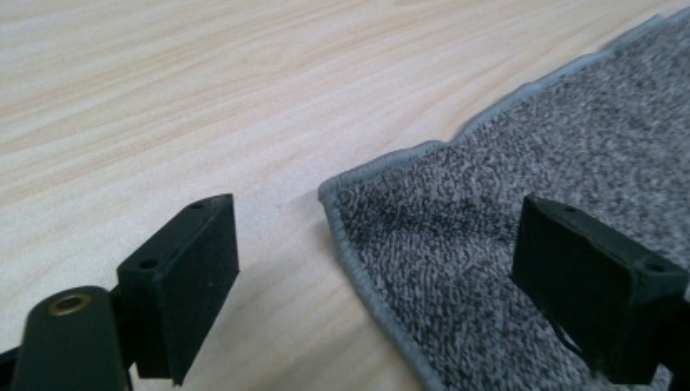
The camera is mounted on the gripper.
Need depth of pixel column 228, row 154 from the camera. Use millimetres. Digits only.
Answer:
134
Tell me if pixel column 266, row 152 is beyond 89 millimeters from the camera.
Answer:
Yes.
At which pixel can you see the cloth, and how far away, in millimetres?
Answer:
column 533, row 147, 153 millimeters
